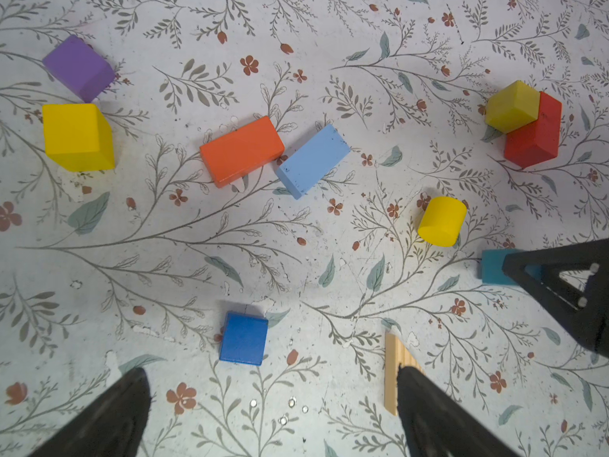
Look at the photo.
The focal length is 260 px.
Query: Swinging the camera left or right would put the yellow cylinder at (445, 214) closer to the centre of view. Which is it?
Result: right
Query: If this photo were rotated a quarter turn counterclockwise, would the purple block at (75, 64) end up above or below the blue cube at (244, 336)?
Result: below
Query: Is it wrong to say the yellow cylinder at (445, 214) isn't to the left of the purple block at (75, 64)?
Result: no
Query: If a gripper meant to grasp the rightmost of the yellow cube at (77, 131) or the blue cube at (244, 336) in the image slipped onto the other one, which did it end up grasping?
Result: the yellow cube
